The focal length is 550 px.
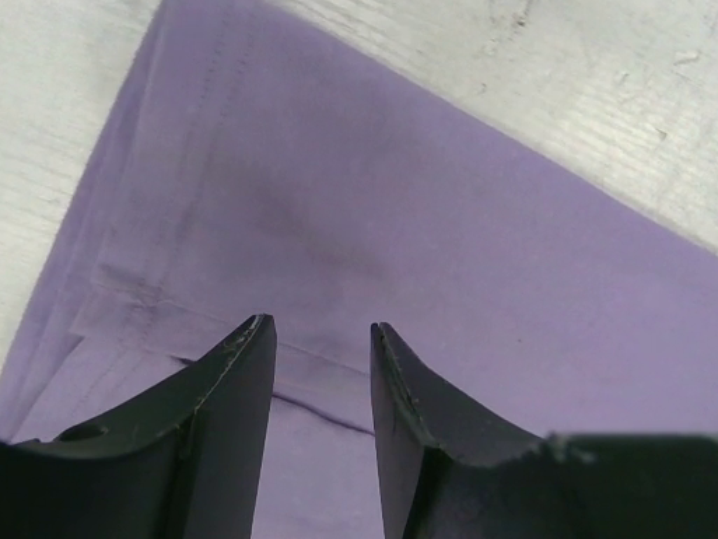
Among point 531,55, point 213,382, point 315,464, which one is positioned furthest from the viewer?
point 315,464

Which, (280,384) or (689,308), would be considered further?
(689,308)

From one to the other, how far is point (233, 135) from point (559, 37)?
102 millimetres

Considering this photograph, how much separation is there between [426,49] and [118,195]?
0.100m

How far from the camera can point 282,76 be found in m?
0.156

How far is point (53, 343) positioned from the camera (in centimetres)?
17.5

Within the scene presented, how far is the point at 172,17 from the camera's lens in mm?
144

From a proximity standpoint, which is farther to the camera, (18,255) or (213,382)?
(18,255)

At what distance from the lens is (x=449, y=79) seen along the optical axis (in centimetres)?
16.6

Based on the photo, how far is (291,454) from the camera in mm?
215

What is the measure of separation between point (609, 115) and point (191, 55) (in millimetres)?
132

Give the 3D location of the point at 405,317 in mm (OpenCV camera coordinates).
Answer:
(16, 17, 197)

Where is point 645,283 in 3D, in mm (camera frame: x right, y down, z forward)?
(109, 5, 211)

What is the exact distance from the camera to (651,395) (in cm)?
23.9

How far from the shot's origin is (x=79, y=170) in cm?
15.6

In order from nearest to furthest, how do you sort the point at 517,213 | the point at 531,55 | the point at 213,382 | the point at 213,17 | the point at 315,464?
the point at 213,382
the point at 213,17
the point at 531,55
the point at 517,213
the point at 315,464

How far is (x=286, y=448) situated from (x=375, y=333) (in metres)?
0.104

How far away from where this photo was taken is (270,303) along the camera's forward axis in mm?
184

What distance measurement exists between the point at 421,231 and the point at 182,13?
0.097 metres

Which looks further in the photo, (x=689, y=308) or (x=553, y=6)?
(x=689, y=308)

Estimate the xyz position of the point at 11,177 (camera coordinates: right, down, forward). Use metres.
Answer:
(-0.100, -0.026, 0.153)

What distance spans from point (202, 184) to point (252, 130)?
22 mm

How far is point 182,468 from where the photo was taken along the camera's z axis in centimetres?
6.8
